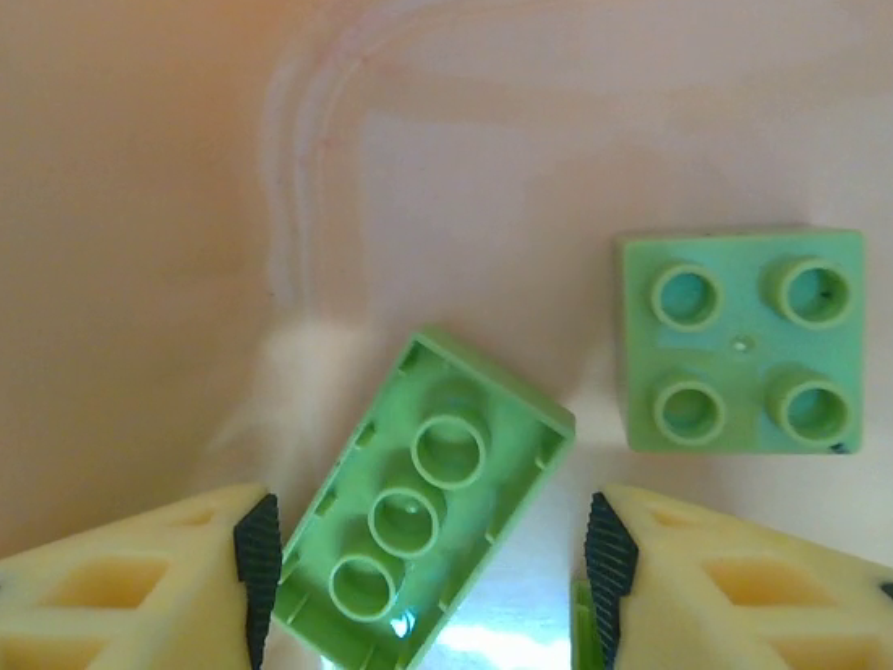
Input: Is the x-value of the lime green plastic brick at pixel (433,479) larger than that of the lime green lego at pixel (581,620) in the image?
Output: no
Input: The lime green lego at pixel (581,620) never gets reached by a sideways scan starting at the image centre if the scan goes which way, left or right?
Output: left
